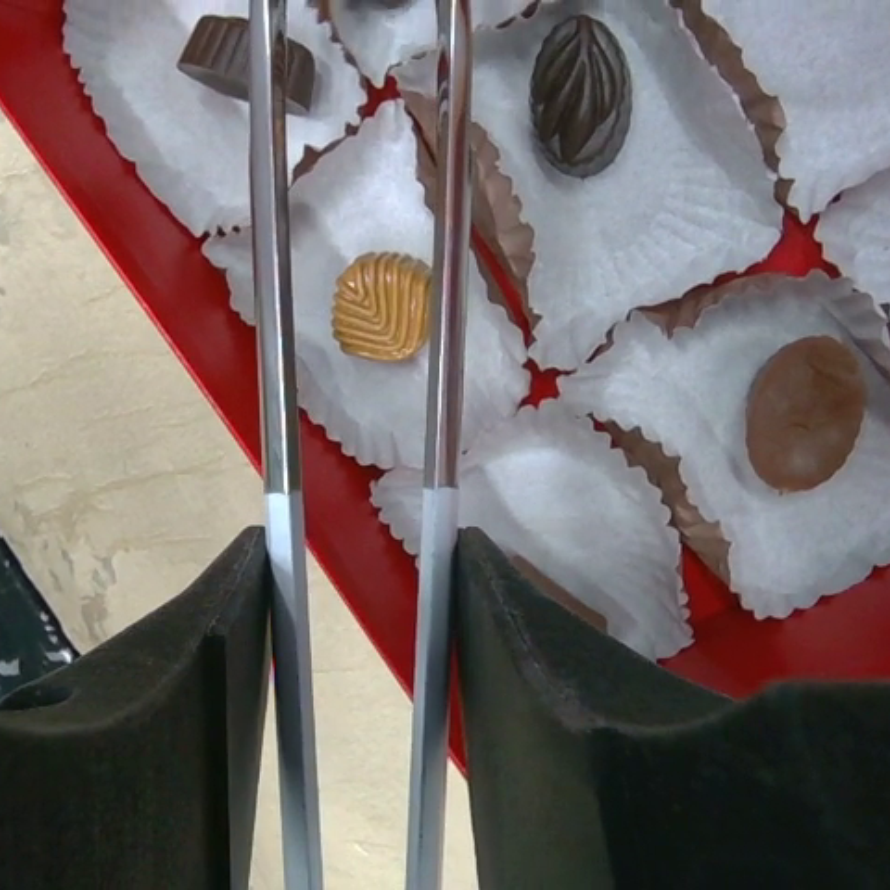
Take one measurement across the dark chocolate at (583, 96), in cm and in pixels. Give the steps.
Actual size ≈ 2.3 cm
Edges: (531, 96), (631, 96)
Size in the image = 631 - 531 = 100 px
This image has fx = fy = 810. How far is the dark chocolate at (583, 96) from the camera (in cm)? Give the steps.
Distance = focal length * actual size / size in the image = 810 * 2.3 / 100 = 18.6 cm
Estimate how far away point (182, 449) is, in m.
0.271
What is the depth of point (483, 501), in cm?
23.3
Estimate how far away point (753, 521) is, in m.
0.198
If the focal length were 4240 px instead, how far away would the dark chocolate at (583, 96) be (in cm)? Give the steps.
Distance = focal length * actual size / size in the image = 4240 * 2.3 / 100 = 97.5 cm
